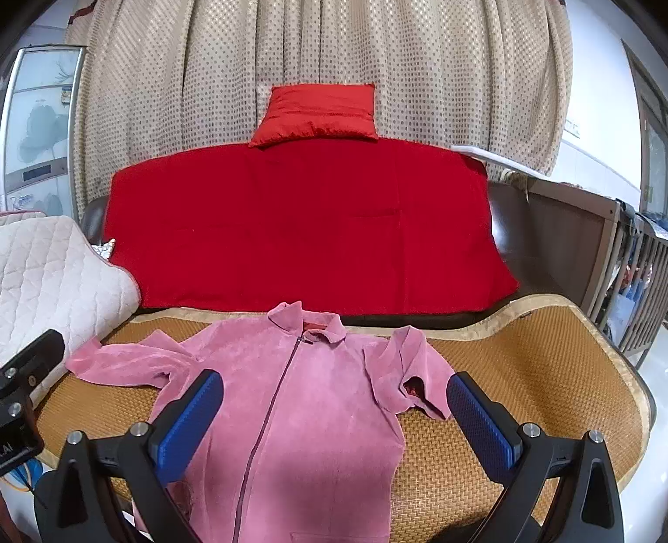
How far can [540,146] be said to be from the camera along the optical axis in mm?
777

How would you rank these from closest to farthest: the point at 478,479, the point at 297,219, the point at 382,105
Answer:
the point at 478,479, the point at 297,219, the point at 382,105

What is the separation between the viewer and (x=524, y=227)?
2.342ft

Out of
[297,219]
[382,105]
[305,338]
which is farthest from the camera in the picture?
[382,105]

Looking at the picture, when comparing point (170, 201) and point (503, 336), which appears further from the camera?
point (170, 201)

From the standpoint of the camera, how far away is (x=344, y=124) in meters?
0.679

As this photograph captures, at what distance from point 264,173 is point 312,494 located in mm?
709

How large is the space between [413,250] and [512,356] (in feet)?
1.148

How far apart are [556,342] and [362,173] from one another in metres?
0.618

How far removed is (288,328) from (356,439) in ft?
0.960

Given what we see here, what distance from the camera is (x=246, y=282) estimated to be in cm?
64.1

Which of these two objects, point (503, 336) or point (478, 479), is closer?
point (478, 479)

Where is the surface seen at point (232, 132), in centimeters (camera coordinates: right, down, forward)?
(-38.3, -53.5, 88.0)

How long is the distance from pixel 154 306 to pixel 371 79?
1.055 meters

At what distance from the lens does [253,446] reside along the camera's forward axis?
0.271 meters

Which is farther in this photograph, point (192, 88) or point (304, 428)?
point (192, 88)

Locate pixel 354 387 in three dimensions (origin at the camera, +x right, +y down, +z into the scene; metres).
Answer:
(0.031, 0.170, 0.371)

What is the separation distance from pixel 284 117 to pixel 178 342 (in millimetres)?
678

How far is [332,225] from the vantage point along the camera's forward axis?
25.99 inches

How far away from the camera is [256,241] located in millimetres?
661

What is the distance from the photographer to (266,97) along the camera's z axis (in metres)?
0.847

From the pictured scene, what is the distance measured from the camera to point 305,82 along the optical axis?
2.792 feet

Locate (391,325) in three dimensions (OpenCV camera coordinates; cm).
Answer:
(13.1, 12.2, 59.8)
